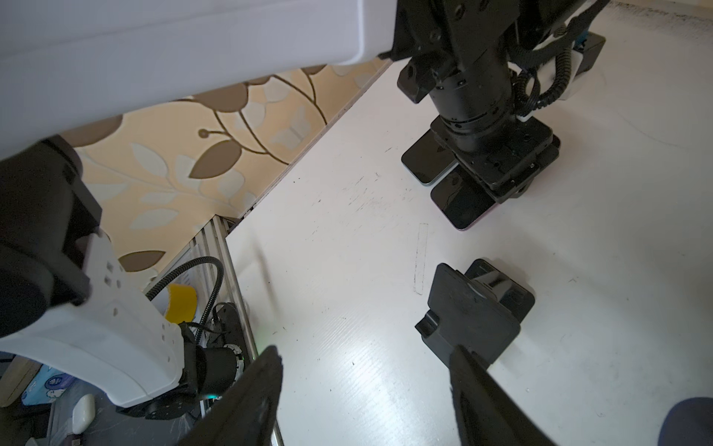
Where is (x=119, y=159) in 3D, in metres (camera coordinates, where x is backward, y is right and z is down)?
(-0.416, -0.405, -0.090)

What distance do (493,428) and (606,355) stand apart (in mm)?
248

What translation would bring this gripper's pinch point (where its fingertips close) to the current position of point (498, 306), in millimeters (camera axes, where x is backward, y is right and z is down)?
(-82, 96, 8)

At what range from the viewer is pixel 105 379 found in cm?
24.4

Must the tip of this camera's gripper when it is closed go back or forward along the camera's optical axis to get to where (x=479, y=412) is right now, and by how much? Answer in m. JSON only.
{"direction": "back", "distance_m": 0.017}

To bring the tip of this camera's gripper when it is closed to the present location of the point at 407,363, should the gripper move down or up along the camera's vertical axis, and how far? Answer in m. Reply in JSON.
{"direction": "down", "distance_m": 0.110}

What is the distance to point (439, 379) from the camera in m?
0.277

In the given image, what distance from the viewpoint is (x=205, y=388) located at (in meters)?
0.334

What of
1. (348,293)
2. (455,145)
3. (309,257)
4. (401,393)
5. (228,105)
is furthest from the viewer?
(228,105)

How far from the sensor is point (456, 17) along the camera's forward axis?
14.3 cm

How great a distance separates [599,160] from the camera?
28.0 cm

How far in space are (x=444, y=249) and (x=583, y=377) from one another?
166mm

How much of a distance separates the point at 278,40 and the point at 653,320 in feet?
1.155

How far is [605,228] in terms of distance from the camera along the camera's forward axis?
257 mm

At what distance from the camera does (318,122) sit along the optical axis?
558mm

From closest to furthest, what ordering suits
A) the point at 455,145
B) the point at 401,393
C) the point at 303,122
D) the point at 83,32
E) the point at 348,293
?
the point at 83,32 < the point at 455,145 < the point at 401,393 < the point at 348,293 < the point at 303,122

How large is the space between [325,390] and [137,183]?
46.6 cm

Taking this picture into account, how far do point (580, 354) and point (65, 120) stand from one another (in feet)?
1.241

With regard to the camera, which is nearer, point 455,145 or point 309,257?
point 455,145

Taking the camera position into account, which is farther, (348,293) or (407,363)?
(348,293)

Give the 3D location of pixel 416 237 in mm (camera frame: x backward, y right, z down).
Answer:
(-344, 76, 25)

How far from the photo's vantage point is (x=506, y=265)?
28.6 centimetres

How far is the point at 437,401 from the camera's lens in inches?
10.68

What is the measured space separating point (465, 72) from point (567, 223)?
209 mm

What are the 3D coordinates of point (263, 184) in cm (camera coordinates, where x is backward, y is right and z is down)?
(-58.9, -23.2, -7.4)

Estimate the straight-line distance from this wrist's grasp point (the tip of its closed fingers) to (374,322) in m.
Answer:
0.249

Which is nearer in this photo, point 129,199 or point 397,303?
point 397,303
